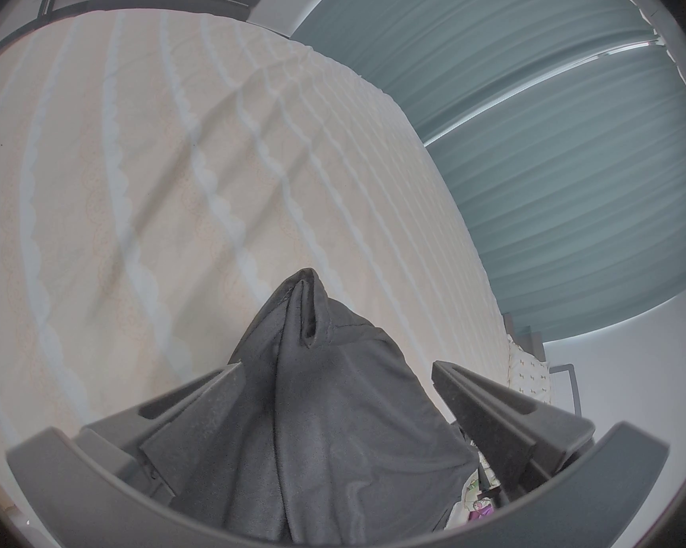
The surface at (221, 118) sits 16.1 centimeters from the camera.
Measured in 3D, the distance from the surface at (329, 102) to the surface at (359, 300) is 39.6 centimeters.
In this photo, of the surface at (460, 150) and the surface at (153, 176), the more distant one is the surface at (460, 150).
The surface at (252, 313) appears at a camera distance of 14.7 centimeters.
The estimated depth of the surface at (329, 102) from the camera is 33.9 centimeters.
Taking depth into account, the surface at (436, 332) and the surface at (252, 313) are 32.7 centimeters apart.
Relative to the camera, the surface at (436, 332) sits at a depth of 35.5 centimeters.
